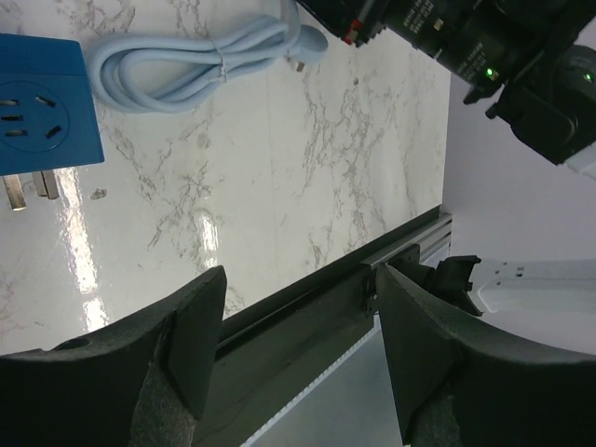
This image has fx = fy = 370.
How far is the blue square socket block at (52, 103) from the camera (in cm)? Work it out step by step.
Real size ≈ 5.8 cm
Edges: (52, 39), (52, 169)
Size in pixels = 169 - 39 = 130 px
Distance = focal length · real size / size in pixels = 370 · 5.8 / 130 = 16.5 cm
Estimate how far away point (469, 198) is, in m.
0.82
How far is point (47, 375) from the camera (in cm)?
4.7
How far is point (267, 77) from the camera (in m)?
0.35
